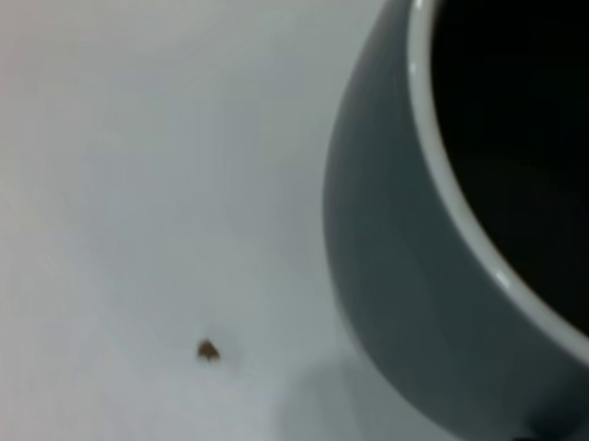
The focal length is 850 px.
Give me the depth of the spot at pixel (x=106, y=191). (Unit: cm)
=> Approx. 19.4cm
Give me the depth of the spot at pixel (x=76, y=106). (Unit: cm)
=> Approx. 19.9cm
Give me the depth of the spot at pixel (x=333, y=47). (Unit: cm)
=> Approx. 20.6cm
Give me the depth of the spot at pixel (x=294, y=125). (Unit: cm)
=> Approx. 20.0cm
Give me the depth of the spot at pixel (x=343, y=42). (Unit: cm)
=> Approx. 20.6cm
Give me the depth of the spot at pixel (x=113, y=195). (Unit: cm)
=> Approx. 19.4cm
